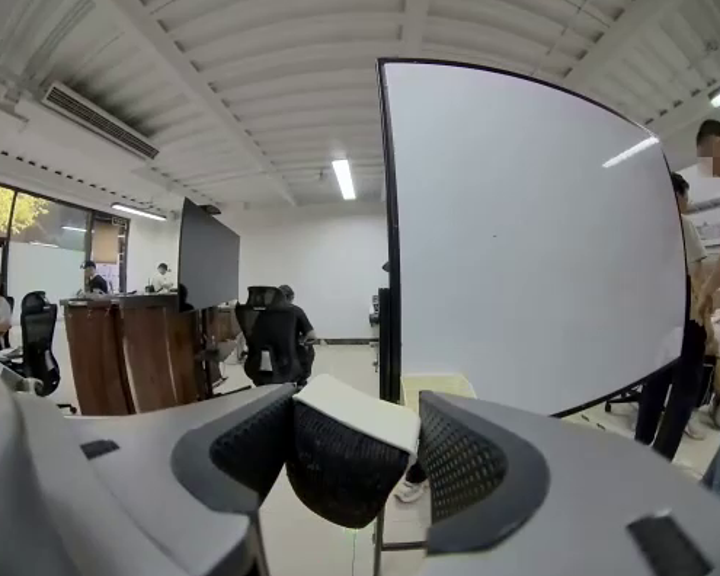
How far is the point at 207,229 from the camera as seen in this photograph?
1393mm

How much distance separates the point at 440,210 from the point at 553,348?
38.1 centimetres

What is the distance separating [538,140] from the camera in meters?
0.37

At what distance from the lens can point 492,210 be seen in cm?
38.0

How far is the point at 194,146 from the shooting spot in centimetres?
195.2

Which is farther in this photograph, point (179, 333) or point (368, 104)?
point (368, 104)

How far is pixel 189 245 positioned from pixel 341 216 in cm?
308.1

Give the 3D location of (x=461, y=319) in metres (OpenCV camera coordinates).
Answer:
(0.188, 0.059, 0.387)

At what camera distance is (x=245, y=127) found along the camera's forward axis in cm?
188.1

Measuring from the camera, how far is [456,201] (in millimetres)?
383

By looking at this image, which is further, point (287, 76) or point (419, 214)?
point (287, 76)

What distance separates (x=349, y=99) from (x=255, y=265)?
10.245 feet

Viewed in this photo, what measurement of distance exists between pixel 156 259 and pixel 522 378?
5330mm

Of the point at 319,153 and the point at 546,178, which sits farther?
the point at 319,153

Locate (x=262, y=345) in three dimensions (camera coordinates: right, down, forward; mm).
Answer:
(-763, 461, 1627)

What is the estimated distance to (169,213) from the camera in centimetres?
338.6

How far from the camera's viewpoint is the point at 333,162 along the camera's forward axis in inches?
87.75
